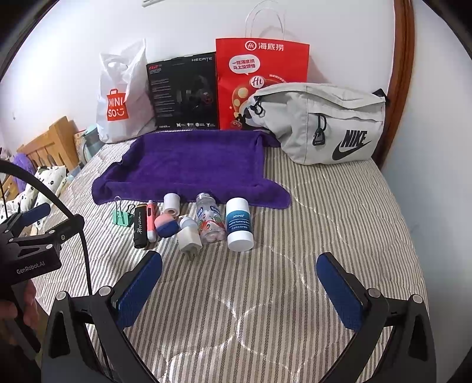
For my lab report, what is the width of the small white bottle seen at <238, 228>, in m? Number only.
0.034
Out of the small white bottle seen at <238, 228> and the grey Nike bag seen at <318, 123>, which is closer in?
small white bottle
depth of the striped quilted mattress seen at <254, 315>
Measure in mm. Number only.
187
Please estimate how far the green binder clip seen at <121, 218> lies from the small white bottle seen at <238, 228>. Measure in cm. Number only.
21.3
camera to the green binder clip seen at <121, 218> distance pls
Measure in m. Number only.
0.275
